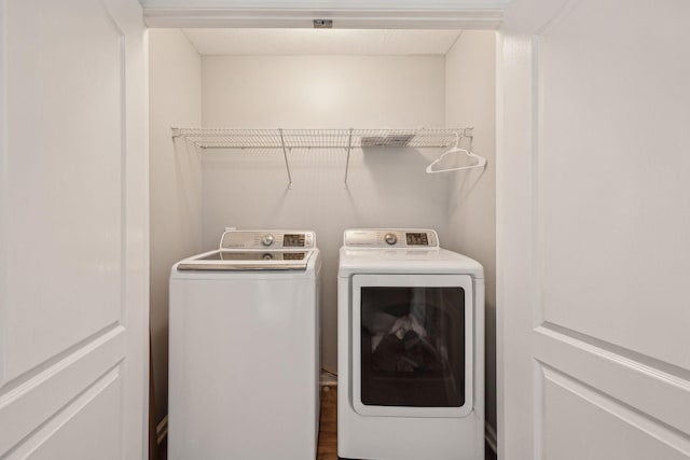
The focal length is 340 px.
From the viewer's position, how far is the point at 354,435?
156cm

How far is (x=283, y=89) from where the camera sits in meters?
2.48

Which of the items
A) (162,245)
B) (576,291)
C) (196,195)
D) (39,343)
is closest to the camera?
(39,343)

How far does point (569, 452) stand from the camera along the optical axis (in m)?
0.88

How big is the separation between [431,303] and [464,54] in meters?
1.61

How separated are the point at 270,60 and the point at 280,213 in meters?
1.13

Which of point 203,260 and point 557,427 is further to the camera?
point 203,260

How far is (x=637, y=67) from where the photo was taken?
685 millimetres

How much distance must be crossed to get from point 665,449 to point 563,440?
298mm

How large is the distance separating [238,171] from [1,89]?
1.87 meters

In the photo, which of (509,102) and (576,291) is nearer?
(576,291)

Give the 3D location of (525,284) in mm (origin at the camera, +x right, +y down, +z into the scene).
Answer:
(567, 173, 1057)

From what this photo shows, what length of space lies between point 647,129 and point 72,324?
133 cm

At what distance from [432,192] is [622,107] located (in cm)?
177

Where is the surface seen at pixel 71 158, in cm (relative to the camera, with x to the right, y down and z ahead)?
(-65, -17, 80)

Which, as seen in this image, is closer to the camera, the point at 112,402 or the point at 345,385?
the point at 112,402

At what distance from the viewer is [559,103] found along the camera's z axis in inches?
35.4

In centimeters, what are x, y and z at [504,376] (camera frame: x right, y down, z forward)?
(57, 53, 121)

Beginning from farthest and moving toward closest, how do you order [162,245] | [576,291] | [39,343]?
1. [162,245]
2. [576,291]
3. [39,343]

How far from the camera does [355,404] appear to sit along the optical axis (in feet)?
5.12

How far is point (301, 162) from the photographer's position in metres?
2.47

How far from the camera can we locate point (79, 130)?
82 cm

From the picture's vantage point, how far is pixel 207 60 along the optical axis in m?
2.47
